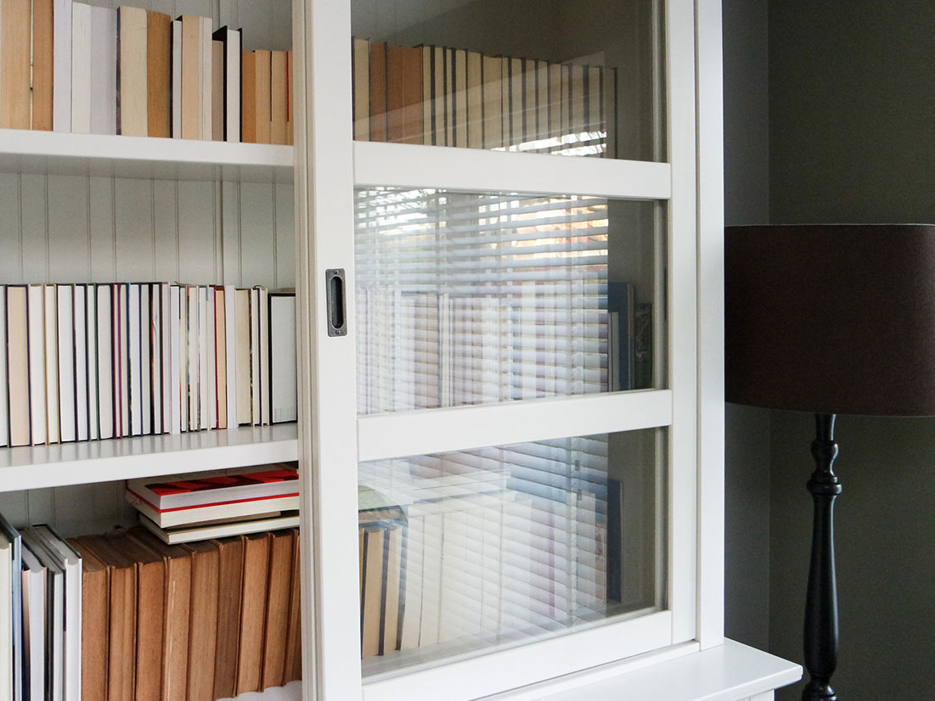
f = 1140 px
Q1. Straight-line distance, the wooden shelf at x=0, y=150 to the horizontal white mullion at x=508, y=172?
A1. 2.1 feet

Q2. Tell me the distance between the spot at pixel x=855, y=514 and the spot at pixel x=515, y=131.
A2. 3.5 feet

Q3. From the camera, how far is the horizontal white mullion at x=508, y=172?
A3. 4.9 feet

Q4. Estimate the camera's range to the wooden shelf at x=0, y=150.
A4. 4.1 feet

Q5. Camera-to-spot at pixel x=855, y=514 range?
A5. 6.8 feet

